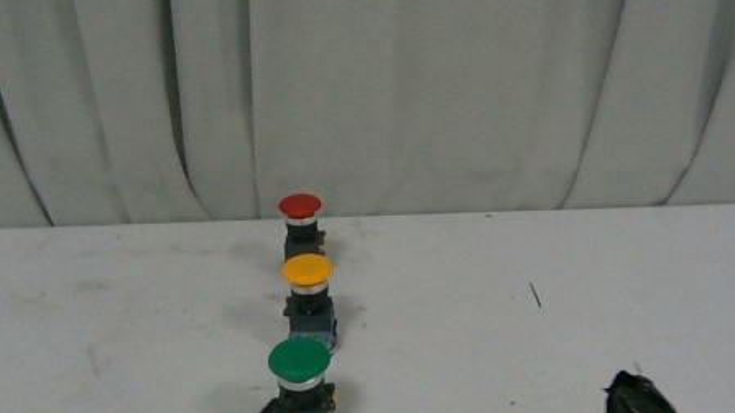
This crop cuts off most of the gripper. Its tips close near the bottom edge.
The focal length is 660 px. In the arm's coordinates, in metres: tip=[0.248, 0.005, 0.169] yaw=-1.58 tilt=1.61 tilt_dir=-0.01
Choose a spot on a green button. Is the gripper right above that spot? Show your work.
Green button: at (298, 361)
Where the gripper would land: below the image
Error right in the image ≈ -0.055 m
Error up in the image ≈ 0.247 m
Image right, in the arm's axes = (cos(yaw), sin(yaw)) = (cos(-1.58), sin(-1.58)) = (-0.009, -1.000)
Image up, in the arm's axes = (-sin(yaw), cos(yaw)) = (1.000, -0.009)
Move = error right × image right + error up × image up = -0.055 × (-0.009, -1.000) + 0.247 × (1.000, -0.009) = (0.247, 0.053) m
New position = tip + move = (0.248, 0.005) + (0.247, 0.053) = (0.495, 0.058) m
Length of the move = √(0.247² + 0.053²) = 0.253 m
Lined up (within 0.02 m)? 0.253 ≥ 0.02, so no
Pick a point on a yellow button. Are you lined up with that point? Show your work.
Yellow button: at (308, 272)
Where the gripper would land: below the image
Error right in the image ≈ -0.057 m
Error up in the image ≈ 0.346 m
Image right, in the arm's axes = (cos(yaw), sin(yaw)) = (cos(-1.58), sin(-1.58)) = (-0.009, -1.000)
Image up, in the arm's axes = (-sin(yaw), cos(yaw)) = (1.000, -0.009)
Move = error right × image right + error up × image up = -0.057 × (-0.009, -1.000) + 0.346 × (1.000, -0.009) = (0.347, 0.054) m
New position = tip + move = (0.248, 0.005) + (0.347, 0.054) = (0.595, 0.059) m
Length of the move = √(0.347² + 0.054²) = 0.351 m
Lined up (within 0.02 m)? 0.351 ≥ 0.02, so no
